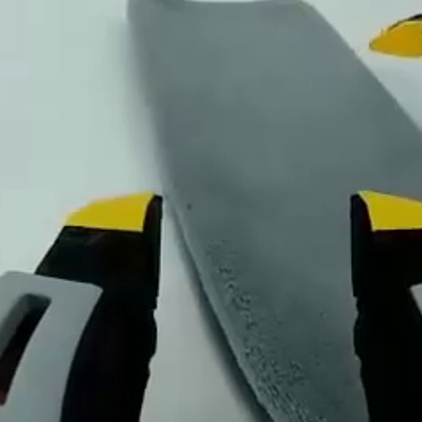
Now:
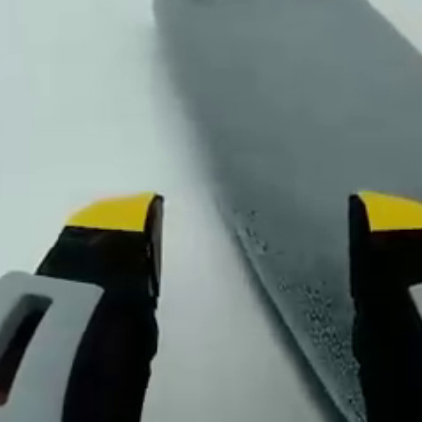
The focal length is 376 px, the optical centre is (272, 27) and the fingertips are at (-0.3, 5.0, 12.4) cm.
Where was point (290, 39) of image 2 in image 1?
[246, 44]
